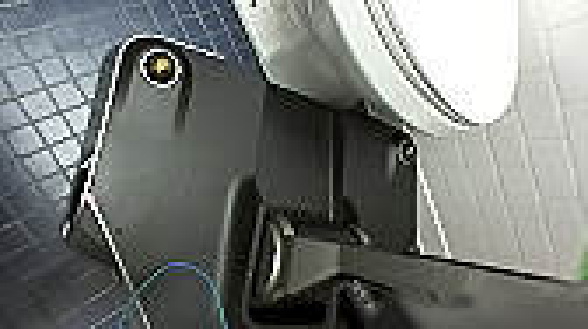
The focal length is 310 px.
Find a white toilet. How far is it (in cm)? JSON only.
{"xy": [418, 57], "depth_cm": 46.4}
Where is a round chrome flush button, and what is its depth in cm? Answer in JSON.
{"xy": [159, 68], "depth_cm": 43.5}
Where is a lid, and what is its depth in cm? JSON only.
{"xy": [449, 36], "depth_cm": 49.3}
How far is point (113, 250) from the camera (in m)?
0.388
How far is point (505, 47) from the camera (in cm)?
57.2
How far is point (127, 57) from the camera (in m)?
0.426
